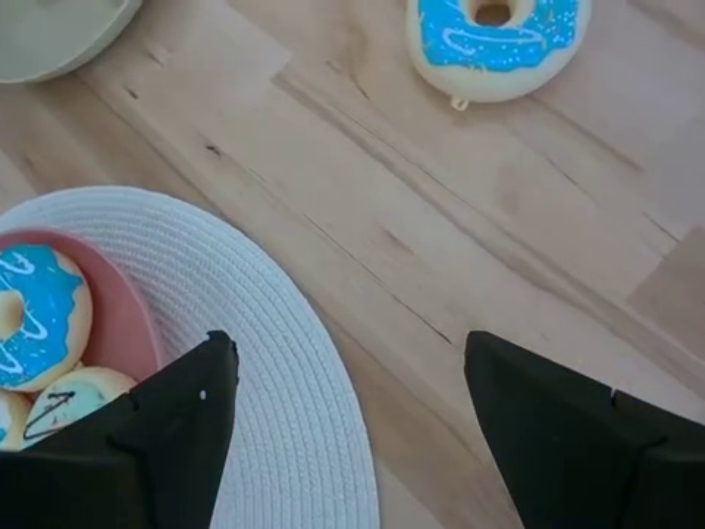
**Question:** side-to-side offset of the blue-iced donut at column 30, row 309 from fingertips
**Answer:** left: 161 mm

**Question:** Along the gripper's pointing direction, how far is the fingertip plane from the blue-iced donut at column 30, row 309?
**Answer:** 138 mm

